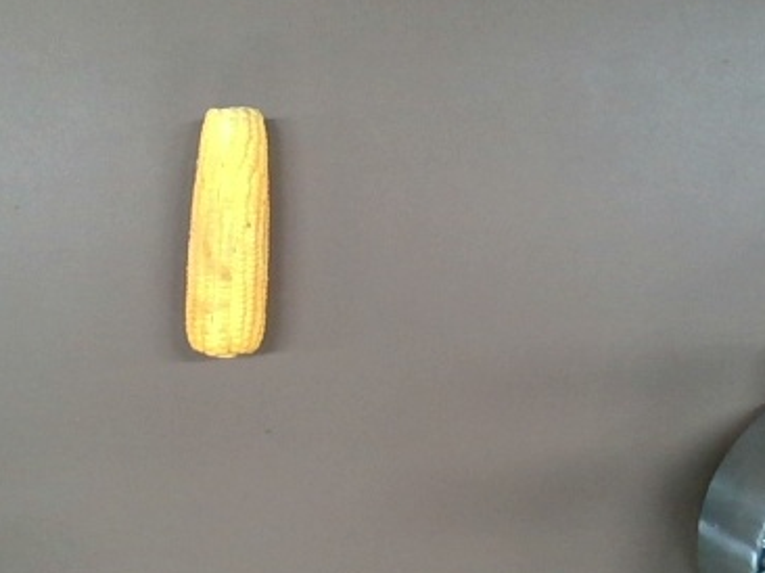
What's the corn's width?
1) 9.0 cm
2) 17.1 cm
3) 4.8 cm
3)
